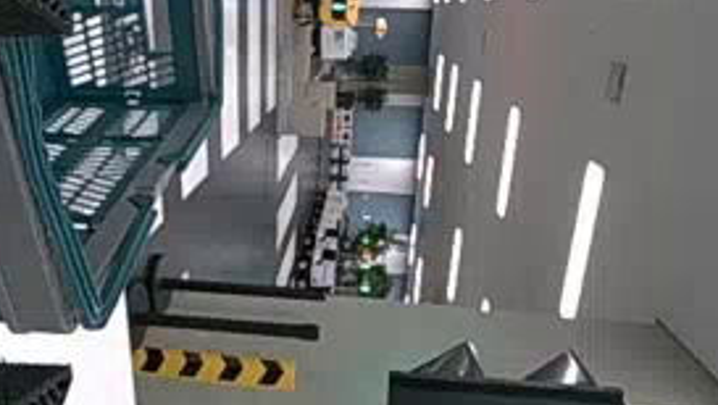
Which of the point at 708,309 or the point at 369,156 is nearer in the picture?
the point at 708,309

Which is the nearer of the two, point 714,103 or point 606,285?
point 714,103

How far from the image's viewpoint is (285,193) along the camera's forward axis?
25.022 feet

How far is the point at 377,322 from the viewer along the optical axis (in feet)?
10.06

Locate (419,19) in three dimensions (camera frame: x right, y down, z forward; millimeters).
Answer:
(1121, -3534, 11216)

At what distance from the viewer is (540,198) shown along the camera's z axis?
17.873 feet

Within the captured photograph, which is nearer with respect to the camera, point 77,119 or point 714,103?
point 77,119

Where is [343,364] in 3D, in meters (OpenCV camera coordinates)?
(-0.082, 0.753, 2.670)

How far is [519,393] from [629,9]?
3031mm

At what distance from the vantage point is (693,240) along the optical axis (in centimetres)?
306.5

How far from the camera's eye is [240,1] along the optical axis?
170.88 inches

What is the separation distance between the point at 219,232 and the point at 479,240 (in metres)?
4.38

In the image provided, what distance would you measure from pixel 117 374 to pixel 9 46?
588 millimetres

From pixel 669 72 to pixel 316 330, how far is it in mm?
2435

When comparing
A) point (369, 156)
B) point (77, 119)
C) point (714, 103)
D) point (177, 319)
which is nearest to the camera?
point (77, 119)

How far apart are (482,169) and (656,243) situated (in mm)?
4425

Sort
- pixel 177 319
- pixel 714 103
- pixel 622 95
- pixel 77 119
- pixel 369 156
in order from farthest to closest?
pixel 369 156
pixel 622 95
pixel 714 103
pixel 177 319
pixel 77 119

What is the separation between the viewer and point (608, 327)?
3200 millimetres

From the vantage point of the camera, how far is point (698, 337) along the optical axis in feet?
9.72

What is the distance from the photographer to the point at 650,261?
135.42 inches

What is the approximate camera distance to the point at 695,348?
2970 millimetres

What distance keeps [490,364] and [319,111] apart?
4.54 meters

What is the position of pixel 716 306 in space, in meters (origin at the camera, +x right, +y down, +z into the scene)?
(1.618, 0.476, 2.832)
